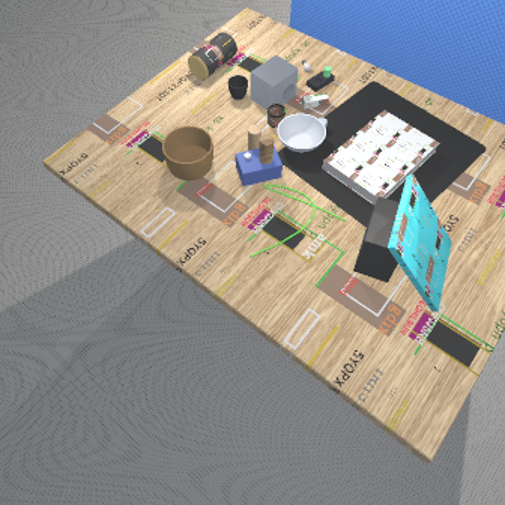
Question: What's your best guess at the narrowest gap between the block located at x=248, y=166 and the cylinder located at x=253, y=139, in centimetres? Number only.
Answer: 1

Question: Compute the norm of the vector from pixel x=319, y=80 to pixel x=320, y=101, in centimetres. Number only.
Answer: 8

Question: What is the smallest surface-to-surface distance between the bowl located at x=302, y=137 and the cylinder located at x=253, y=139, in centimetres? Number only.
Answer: 4

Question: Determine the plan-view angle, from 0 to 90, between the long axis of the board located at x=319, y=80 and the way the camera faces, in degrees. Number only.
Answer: 49

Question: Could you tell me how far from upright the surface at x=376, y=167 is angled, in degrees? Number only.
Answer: 90

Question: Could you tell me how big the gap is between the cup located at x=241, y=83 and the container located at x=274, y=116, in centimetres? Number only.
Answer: 8

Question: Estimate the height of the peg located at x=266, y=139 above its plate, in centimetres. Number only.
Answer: 6

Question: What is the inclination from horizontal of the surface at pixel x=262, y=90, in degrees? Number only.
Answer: 89

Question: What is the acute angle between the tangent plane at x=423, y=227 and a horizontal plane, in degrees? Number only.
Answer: 53

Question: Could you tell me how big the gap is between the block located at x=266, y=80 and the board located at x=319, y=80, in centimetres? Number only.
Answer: 4

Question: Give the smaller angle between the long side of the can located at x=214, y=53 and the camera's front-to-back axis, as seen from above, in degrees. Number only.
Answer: 36

